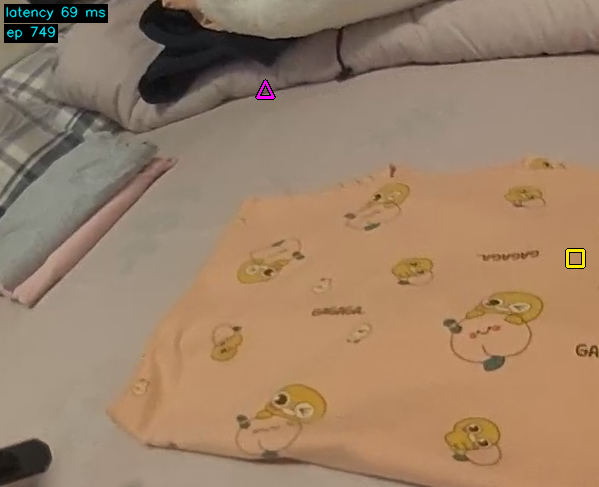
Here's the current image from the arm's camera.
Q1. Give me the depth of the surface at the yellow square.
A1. approximately 209 millimeters

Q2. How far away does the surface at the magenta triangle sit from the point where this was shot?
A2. approximately 631 millimeters

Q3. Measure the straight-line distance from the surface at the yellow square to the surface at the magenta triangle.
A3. approximately 491 millimeters

